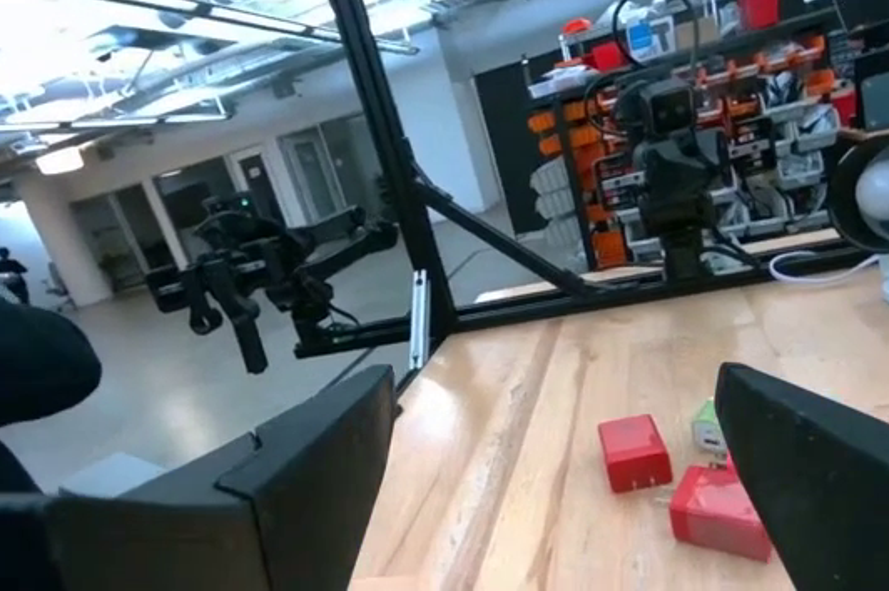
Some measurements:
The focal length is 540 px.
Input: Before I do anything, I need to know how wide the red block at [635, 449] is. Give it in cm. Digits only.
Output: 4.2
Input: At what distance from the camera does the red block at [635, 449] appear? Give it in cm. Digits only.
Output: 38.8
